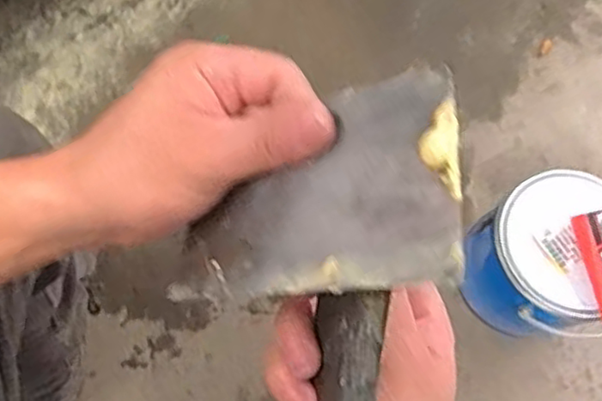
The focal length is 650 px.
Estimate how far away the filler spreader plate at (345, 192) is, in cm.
24.0
